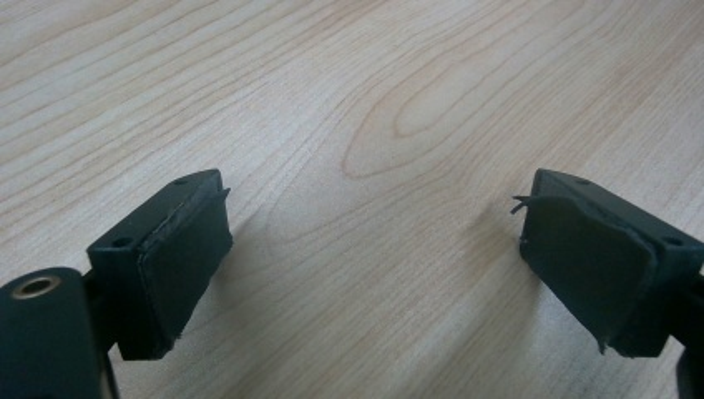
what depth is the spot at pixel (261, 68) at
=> About 0.132 m from the camera.
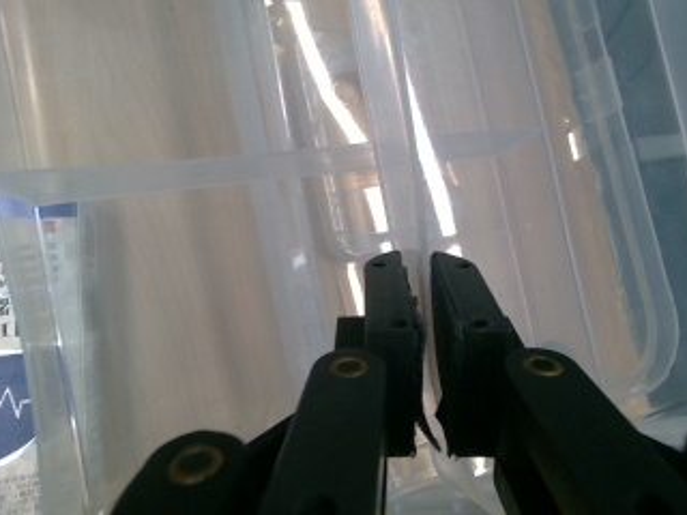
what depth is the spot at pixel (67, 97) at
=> About 0.238 m from the camera.
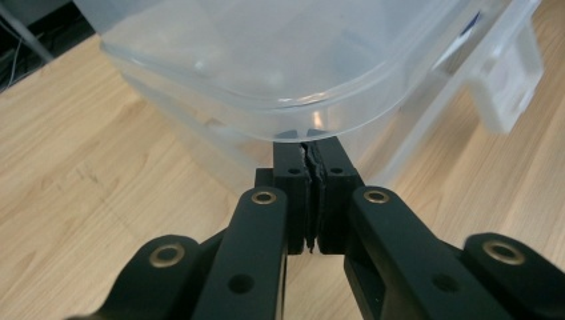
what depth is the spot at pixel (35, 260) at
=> About 0.229 m from the camera.
